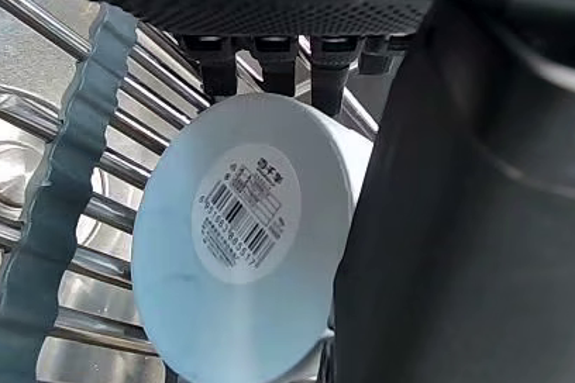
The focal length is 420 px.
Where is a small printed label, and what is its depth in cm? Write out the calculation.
Pixel: (245, 211)
Endpoints: (246, 145), (246, 282)
Span in the image = 282 - 145 = 137 px
True span ≈ 3.5 cm
Distance = focal length × true span / span in the image = 420 × 3.5 / 137 = 10.7 cm
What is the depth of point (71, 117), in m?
0.14
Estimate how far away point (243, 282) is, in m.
0.10
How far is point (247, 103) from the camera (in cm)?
11.7
